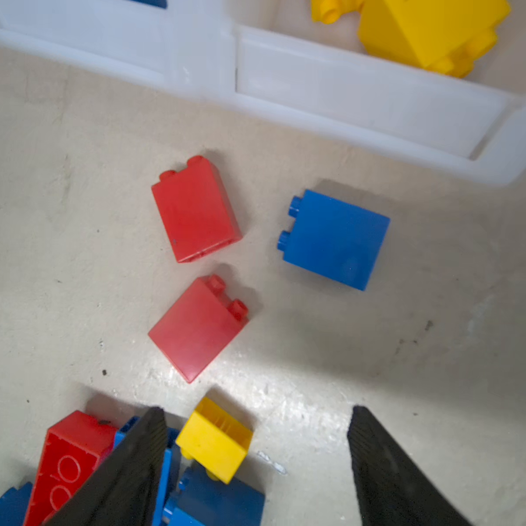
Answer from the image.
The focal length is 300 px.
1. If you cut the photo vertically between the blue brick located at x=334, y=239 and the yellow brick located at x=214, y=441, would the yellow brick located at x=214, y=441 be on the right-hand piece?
no
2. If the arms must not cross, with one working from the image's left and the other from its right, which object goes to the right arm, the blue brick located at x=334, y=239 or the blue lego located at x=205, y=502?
the blue brick
